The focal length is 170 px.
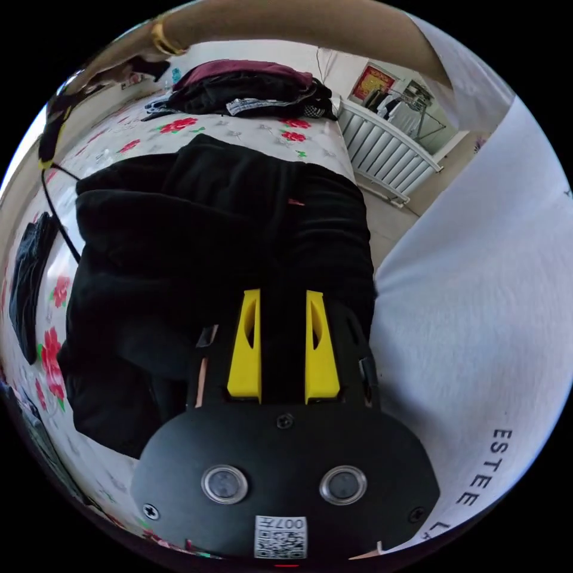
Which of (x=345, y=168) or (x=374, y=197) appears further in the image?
(x=374, y=197)

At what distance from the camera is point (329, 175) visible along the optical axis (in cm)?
30.0

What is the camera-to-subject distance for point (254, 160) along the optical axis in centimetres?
24.3

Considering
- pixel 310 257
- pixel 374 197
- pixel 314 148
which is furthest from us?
pixel 374 197

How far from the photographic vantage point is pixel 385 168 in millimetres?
1392

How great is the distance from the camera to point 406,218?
1.864 metres

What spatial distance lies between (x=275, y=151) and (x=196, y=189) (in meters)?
0.264

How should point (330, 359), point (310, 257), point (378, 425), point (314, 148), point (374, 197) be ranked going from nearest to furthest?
point (378, 425), point (330, 359), point (310, 257), point (314, 148), point (374, 197)

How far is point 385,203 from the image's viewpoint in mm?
1840

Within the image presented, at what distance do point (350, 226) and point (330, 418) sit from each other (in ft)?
0.971

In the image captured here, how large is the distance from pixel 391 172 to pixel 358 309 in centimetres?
211.0

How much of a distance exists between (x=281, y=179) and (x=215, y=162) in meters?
0.118

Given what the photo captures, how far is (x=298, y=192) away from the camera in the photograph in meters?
0.269

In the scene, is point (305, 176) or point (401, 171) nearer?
point (305, 176)

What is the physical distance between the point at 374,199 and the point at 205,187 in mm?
2244

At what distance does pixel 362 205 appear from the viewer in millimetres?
337

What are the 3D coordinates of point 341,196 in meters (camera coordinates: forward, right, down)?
(0.301, 0.108, -0.193)

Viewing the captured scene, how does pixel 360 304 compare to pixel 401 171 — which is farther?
pixel 401 171

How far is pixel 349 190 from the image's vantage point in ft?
1.044

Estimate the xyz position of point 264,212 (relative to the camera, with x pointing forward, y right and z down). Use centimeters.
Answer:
(23.5, -3.7, -11.8)

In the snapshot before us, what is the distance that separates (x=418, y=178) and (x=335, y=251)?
218.4 cm

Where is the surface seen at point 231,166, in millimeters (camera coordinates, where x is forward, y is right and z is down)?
(224, -94, -205)

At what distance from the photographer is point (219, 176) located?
21.4 centimetres
